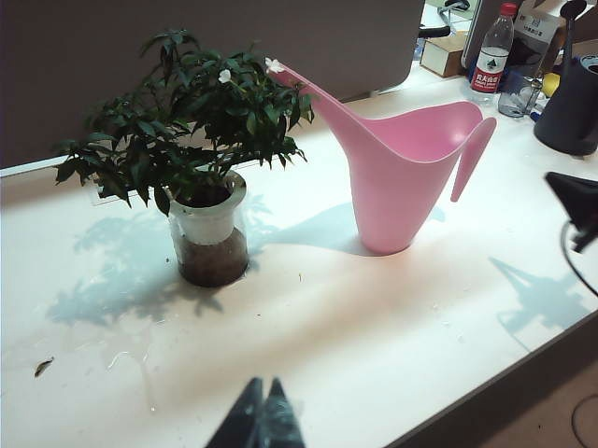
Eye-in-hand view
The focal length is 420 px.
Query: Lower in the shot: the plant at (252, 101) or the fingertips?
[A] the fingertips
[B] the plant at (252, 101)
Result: [A] the fingertips
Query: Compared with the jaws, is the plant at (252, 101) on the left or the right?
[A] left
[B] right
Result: [A] left
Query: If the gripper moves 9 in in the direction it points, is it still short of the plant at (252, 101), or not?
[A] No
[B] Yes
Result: [B] Yes
